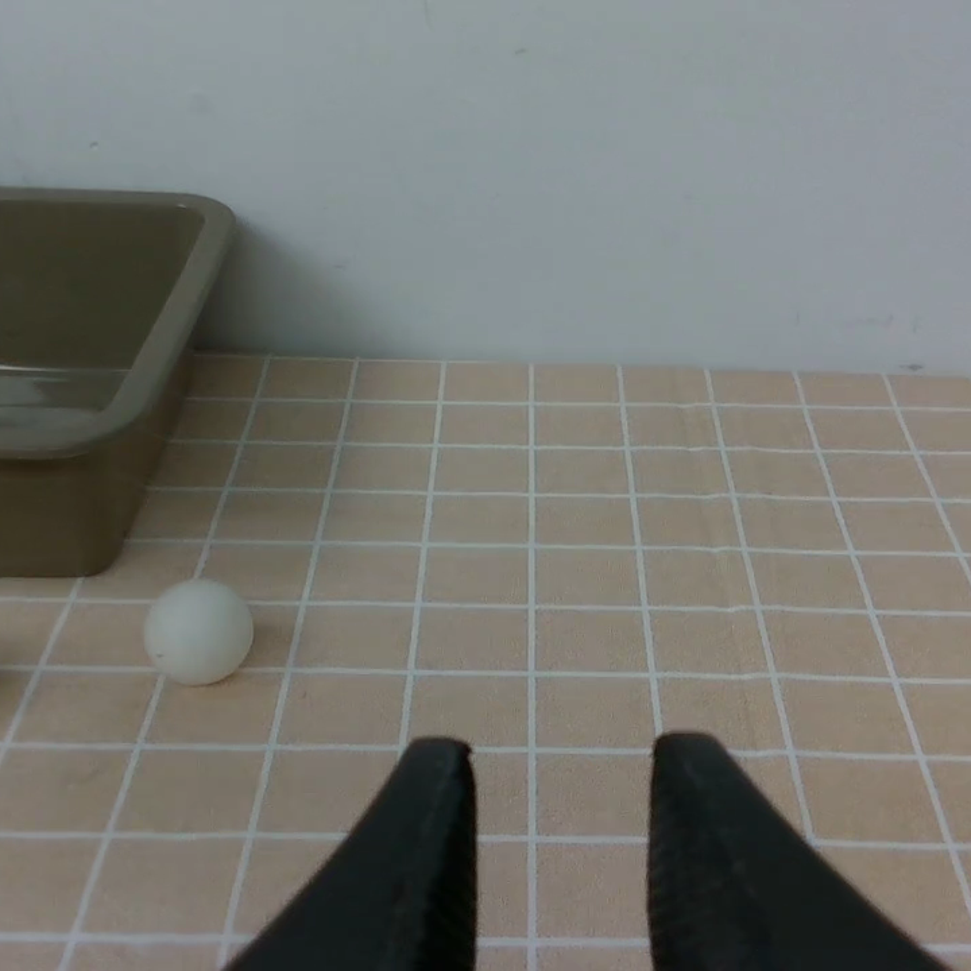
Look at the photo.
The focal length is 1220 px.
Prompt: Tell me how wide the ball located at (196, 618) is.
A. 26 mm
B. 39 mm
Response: B

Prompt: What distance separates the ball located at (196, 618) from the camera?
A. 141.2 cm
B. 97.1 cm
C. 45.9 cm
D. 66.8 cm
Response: C

